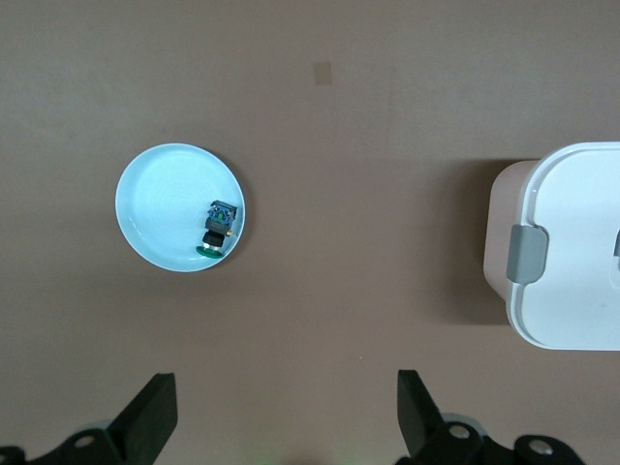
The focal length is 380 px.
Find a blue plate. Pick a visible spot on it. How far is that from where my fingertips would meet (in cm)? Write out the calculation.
Where the fingertips would meet: pixel (289, 378), depth ≈ 16.4 cm
Blue plate: pixel (167, 191), depth ≈ 54.6 cm
Ahead = object depth − fingertip depth = 54.6 − 16.4 = 38.2 cm
Right of the fingertips ≈ -20.3 cm
Down from the fingertips ≈ -12.9 cm
Distance = √(ahead² + right² + down²) = √(38.2² + (-20.3)² + (-12.9)²) = 45.1 cm
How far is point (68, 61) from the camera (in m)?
0.510
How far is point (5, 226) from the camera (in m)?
0.560
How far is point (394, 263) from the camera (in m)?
0.571
